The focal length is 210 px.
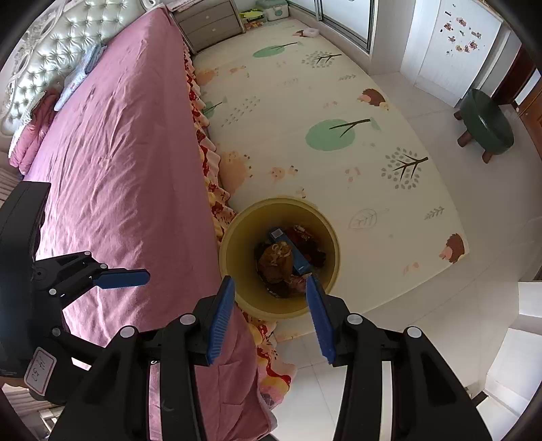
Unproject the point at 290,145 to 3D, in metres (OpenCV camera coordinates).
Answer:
(0.080, -0.328, 0.778)

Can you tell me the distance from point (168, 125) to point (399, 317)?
3.059 feet

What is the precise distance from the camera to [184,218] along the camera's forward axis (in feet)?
1.204

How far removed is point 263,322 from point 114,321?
1.198ft

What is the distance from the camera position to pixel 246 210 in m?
0.488

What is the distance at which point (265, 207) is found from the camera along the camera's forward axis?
1.614 ft

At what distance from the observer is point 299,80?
83.0 centimetres

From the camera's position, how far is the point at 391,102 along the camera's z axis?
2.358ft

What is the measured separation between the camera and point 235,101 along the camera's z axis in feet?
2.882

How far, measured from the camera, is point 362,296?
63.6 centimetres

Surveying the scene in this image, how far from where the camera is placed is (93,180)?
1.020ft

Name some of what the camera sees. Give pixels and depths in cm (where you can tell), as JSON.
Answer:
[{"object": "brown cloth", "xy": [274, 261], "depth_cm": 62.3}, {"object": "bin", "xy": [278, 203], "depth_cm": 47.7}, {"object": "pink bed", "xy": [118, 152], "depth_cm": 30.7}, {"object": "grey dresser", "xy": [210, 20]}, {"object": "cream play mat", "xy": [305, 101], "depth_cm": 80.1}, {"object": "green stool", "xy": [484, 122]}]

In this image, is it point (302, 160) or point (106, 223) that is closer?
point (106, 223)

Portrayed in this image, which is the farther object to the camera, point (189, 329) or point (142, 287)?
point (142, 287)

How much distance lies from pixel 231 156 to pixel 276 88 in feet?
1.392

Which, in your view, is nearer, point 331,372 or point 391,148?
point 331,372

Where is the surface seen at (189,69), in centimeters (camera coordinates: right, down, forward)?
(-41.9, -83.1, 79.4)

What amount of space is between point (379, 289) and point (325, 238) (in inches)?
12.47
